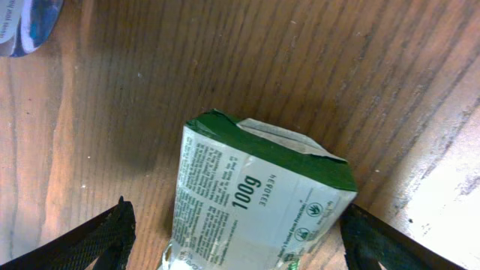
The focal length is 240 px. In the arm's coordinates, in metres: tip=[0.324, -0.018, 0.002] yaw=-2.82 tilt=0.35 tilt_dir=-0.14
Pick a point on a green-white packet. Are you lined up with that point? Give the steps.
Green-white packet: at (267, 188)
Spot straight below the gripper: (237, 223)
Error right in the image ≈ 0.015 m
Error up in the image ≈ 0.025 m
Image right, in the arm's axes = (cos(yaw), sin(yaw)) = (cos(-2.82), sin(-2.82)) = (-0.949, -0.316)
Image up, in the arm's axes = (-sin(yaw), cos(yaw)) = (0.316, -0.949)
Move = error right × image right + error up × image up = 0.015 × (-0.949, -0.316) + 0.025 × (0.316, -0.949) = (-0.006, -0.028) m
Target = tip + move = (0.324, -0.018) + (-0.006, -0.028) = (0.318, -0.046) m
Distance to move = √((-0.006)² + (-0.028)²) = 0.029 m
Lined up (within 0.02 m)? 0.029 ≥ 0.02, so no
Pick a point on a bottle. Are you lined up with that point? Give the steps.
Bottle: at (28, 16)
Spot straight below the gripper: (237, 223)
Error right in the image ≈ -0.097 m
Error up in the image ≈ 0.080 m
Image right, in the arm's axes = (cos(yaw), sin(yaw)) = (cos(-2.82), sin(-2.82)) = (-0.949, -0.316)
Image up, in the arm's axes = (-sin(yaw), cos(yaw)) = (0.316, -0.949)
Move = error right × image right + error up × image up = -0.097 × (-0.949, -0.316) + 0.080 × (0.316, -0.949) = (0.117, -0.045) m
Target = tip + move = (0.324, -0.018) + (0.117, -0.045) = (0.441, -0.063) m
Distance to move = √(0.117² + (-0.045)²) = 0.125 m
Lined up (within 0.02 m)? 0.125 ≥ 0.02, so no
